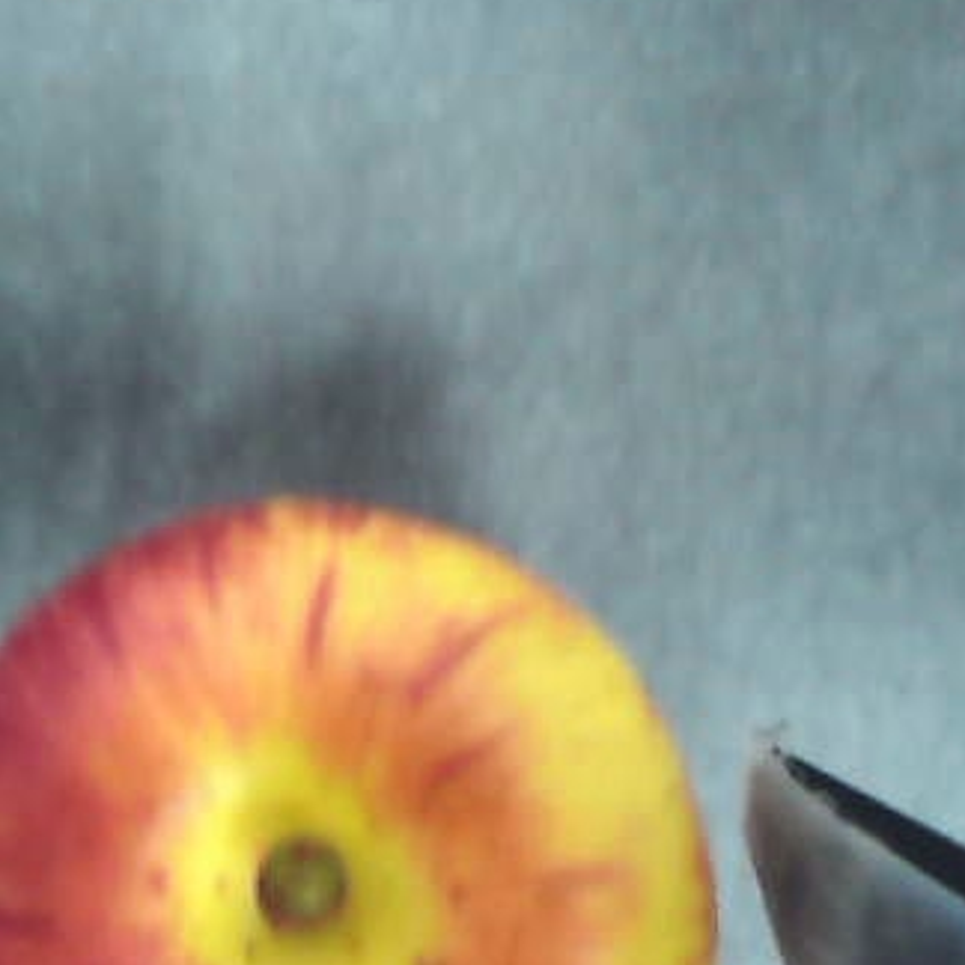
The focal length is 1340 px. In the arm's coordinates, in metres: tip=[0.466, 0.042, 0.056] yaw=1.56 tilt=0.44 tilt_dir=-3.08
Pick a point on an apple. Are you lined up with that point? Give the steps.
Apple: at (302, 871)
Where the gripper would land: (302, 782)
Gap right in the picture ≈ 0.001 m
Gap up in the picture ≈ -0.004 m
Picture right, in the arm's axes = (cos(yaw), sin(yaw)) = (cos(1.56), sin(1.56)) = (0.011, 1.000)
Picture up, in the arm's axes = (-sin(yaw), cos(yaw)) = (-1.000, 0.011)
Move = gap right × picture right + gap up × picture up = 0.001 × (0.011, 1.000) + (-0.004) × (-1.000, 0.011) = (0.004, 0.001) m
New position = tip + move = (0.466, 0.042) + (0.004, 0.001) = (0.470, 0.043) m
Length of the move = √(0.004² + 0.001²) = 0.004 m
Lined up (within 0.02 m)? 0.004 < 0.02, so yes
